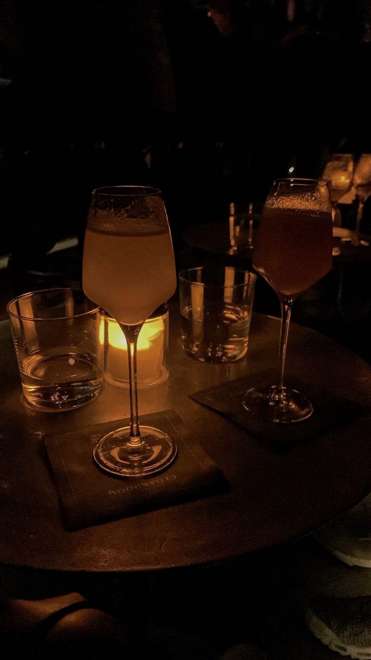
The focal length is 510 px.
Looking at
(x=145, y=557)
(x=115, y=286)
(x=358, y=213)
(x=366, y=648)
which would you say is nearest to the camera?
(x=145, y=557)

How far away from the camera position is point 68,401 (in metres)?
0.74

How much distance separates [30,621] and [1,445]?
0.24m

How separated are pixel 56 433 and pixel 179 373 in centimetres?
24

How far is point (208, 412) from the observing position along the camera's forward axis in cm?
73

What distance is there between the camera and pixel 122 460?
0.61 metres

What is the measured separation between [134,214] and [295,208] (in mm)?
259

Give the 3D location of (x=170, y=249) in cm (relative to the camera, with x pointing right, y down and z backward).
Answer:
(-2, -10, -62)

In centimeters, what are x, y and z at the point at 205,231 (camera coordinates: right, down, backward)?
(8, -40, -210)

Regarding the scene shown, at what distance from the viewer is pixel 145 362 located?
818 millimetres

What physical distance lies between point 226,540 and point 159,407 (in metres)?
0.28

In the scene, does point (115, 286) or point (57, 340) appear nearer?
point (115, 286)

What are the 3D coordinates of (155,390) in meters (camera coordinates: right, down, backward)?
(-0.05, 0.09, -0.79)

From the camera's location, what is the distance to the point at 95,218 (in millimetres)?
606

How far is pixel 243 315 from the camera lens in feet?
3.02

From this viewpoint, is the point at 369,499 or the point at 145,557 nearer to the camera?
the point at 145,557

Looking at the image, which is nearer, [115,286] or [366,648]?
[115,286]

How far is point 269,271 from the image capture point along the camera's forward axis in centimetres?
77

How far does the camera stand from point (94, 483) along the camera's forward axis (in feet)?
1.85

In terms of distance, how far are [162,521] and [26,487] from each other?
160 mm

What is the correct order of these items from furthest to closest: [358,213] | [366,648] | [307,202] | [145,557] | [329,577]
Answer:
[358,213], [329,577], [366,648], [307,202], [145,557]

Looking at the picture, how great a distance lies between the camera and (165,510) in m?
0.54

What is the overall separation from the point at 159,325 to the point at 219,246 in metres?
1.07
